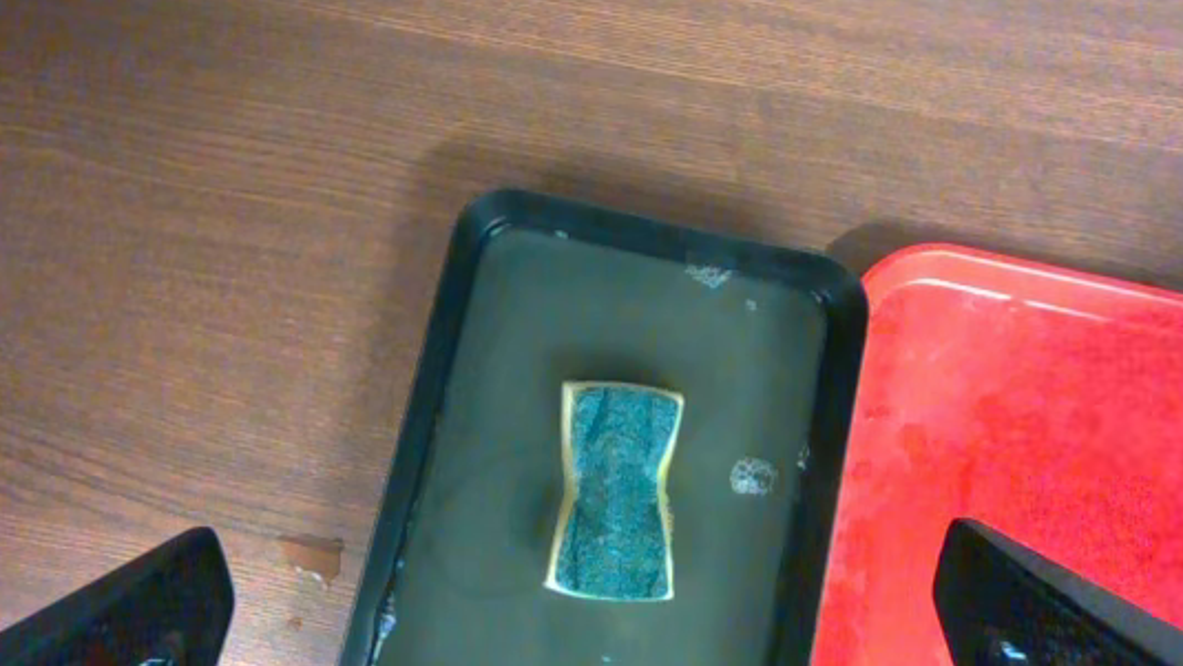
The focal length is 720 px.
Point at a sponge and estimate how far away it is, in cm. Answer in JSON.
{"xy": [613, 563], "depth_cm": 30.5}
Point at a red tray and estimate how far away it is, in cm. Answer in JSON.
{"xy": [1075, 397], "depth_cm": 34.6}
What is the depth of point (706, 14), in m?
0.391
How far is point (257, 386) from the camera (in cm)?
35.4
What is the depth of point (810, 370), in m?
0.346
